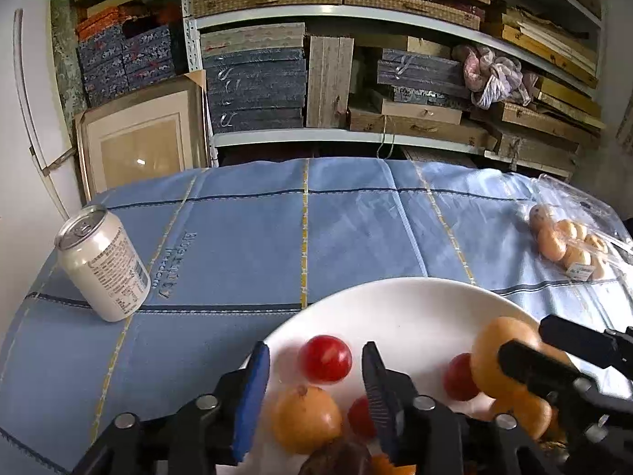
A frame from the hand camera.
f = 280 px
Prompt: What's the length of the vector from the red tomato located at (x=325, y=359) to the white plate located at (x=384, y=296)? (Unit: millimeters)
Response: 65

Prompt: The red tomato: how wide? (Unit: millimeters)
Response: 30

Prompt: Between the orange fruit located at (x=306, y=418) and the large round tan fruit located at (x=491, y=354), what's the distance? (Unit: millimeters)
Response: 103

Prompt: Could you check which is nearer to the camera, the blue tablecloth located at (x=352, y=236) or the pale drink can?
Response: pale drink can

